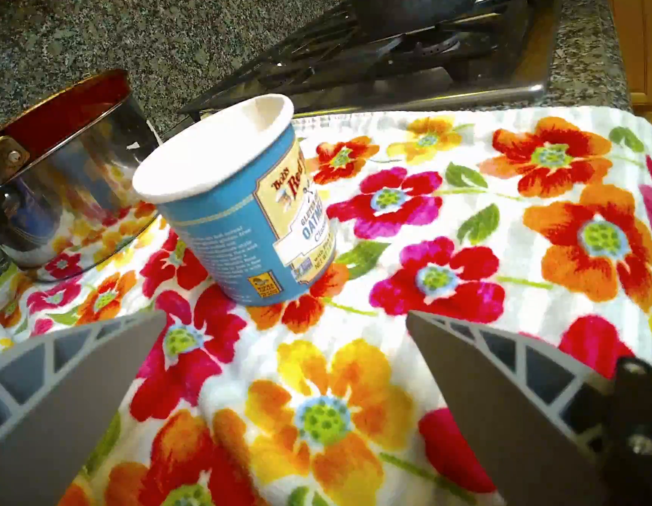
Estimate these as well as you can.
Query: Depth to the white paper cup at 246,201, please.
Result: 14.8 centimeters
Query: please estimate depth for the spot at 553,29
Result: 33.2 centimeters
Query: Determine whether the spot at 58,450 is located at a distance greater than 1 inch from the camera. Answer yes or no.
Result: Yes
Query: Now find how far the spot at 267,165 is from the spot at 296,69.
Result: 41.3 centimeters
